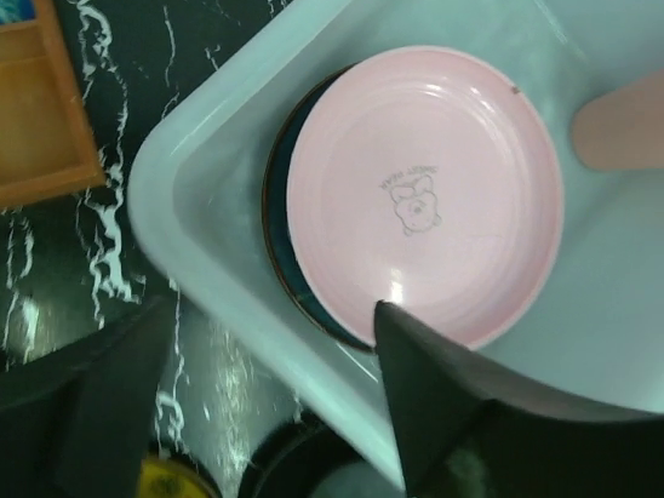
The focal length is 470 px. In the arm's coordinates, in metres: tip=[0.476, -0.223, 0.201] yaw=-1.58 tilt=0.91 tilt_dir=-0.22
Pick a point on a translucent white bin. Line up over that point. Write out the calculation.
Translucent white bin: pixel (571, 24)
Going straight down, the gripper lands at: (236, 295)
Offset right in the picture ≈ 0.290 m
Offset up in the picture ≈ 0.211 m
Picture right, in the arm's axes = (cos(yaw), sin(yaw)) = (cos(-1.58), sin(-1.58)) = (-0.009, -1.000)
Picture up, in the arm's axes = (-sin(yaw), cos(yaw)) = (1.000, -0.009)
Move = offset right * picture right + offset up * picture up = 0.290 * (-0.009, -1.000) + 0.211 * (1.000, -0.009) = (0.208, -0.292) m
Goal = tip + move = (0.476, -0.223) + (0.208, -0.292) = (0.684, -0.515) m
Length of the move = sqrt(0.208^2 + (-0.292)^2) = 0.359 m
Lined up before the move (within 0.02 m)? 0.359 >= 0.02, so no
